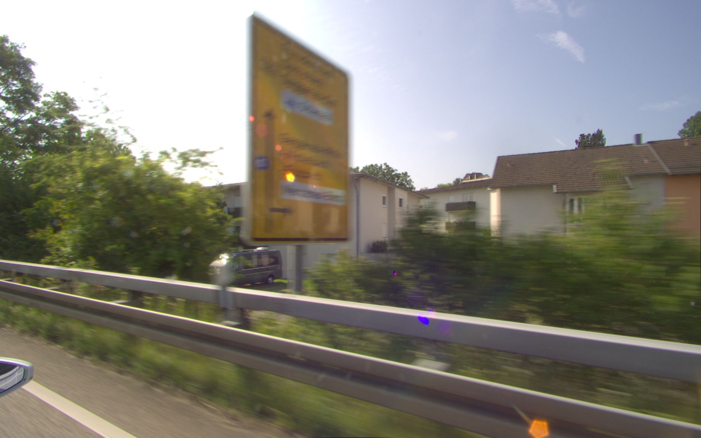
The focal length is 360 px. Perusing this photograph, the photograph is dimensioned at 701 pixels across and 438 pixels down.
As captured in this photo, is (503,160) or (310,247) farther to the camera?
(503,160)

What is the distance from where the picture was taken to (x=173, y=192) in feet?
27.6

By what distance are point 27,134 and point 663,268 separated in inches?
802

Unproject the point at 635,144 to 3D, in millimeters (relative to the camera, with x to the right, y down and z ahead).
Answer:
(20755, -5666, 26131)

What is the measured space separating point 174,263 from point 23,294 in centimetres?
236

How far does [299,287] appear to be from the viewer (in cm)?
2460

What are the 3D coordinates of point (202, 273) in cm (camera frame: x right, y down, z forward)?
(-313, 97, 755)

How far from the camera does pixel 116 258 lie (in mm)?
7192

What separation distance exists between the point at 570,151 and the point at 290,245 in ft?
97.7

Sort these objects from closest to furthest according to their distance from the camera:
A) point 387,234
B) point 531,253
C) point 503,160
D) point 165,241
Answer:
point 531,253, point 165,241, point 503,160, point 387,234

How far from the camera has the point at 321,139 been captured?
5901 millimetres

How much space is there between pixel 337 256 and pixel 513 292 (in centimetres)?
2596

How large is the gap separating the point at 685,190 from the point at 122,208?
2884cm

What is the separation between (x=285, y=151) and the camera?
5.22 m

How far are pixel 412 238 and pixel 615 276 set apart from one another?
2.34 metres

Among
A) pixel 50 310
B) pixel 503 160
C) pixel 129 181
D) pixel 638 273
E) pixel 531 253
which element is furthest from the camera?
pixel 503 160

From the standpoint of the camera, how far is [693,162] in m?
21.9

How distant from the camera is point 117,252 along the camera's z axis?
21.9 feet

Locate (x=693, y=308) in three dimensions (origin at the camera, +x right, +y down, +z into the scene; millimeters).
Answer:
(3814, 889, 3996)

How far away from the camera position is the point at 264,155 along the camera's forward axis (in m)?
4.89

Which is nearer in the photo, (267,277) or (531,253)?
(531,253)

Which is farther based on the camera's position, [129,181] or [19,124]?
[19,124]

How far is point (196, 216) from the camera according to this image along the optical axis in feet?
26.3
